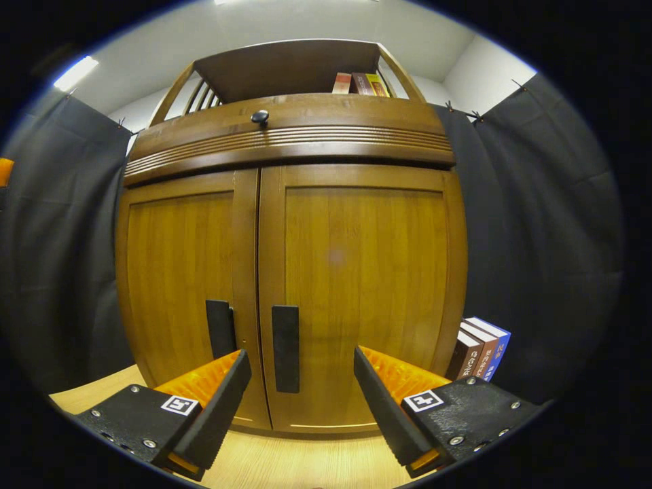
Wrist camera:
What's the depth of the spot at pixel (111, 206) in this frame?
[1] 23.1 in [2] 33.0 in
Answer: [1]
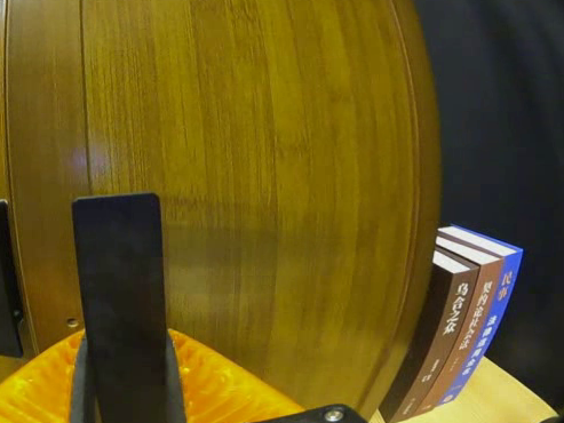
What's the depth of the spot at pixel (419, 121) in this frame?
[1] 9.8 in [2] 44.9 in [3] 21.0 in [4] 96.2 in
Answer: [1]
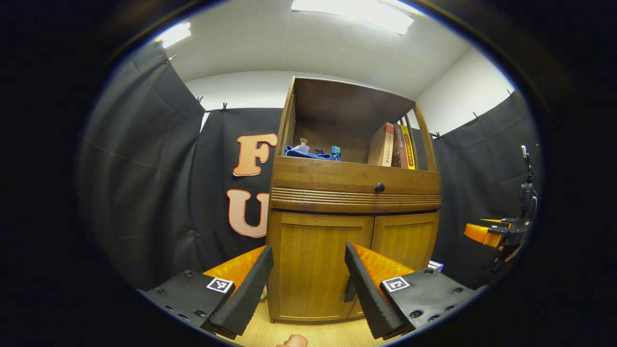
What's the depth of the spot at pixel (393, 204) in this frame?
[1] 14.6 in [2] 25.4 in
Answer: [1]
